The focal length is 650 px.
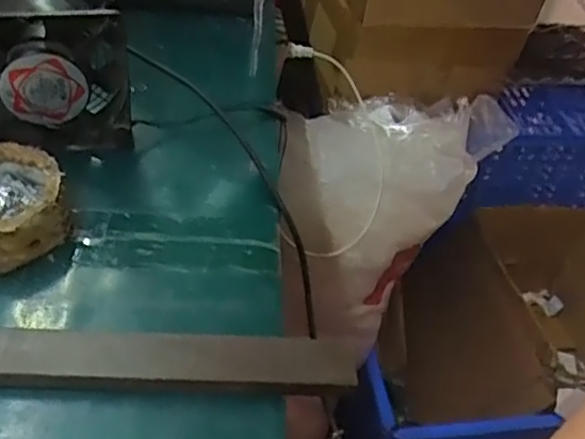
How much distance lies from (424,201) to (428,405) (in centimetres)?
46.2

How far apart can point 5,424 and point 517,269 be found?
109.5 centimetres

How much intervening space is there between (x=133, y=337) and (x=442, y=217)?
56.9 cm

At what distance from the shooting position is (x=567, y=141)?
1122mm

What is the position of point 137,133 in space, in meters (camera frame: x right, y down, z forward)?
(-0.124, -0.069, 0.510)

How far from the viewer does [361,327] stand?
933 millimetres

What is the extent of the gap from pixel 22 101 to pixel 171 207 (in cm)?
12.9

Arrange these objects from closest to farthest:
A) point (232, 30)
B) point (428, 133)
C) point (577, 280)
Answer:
point (232, 30)
point (428, 133)
point (577, 280)

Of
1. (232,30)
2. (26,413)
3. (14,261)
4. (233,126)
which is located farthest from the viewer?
(232,30)

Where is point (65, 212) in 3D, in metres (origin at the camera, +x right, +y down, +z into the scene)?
(-0.157, -0.005, 0.437)

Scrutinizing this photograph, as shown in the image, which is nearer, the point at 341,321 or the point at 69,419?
the point at 69,419

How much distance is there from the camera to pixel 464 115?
2.888 feet

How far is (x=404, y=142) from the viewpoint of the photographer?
0.826 metres

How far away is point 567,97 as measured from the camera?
4.037 feet

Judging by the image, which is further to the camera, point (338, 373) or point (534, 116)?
point (534, 116)

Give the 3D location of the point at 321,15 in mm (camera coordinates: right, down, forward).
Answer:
(44, -315, 993)

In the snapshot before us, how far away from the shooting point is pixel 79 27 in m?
0.424

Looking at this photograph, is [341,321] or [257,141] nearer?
[257,141]

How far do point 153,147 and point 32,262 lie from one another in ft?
0.476

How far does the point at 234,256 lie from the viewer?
17.23 inches

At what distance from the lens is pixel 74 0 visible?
0.431m

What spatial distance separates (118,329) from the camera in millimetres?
376
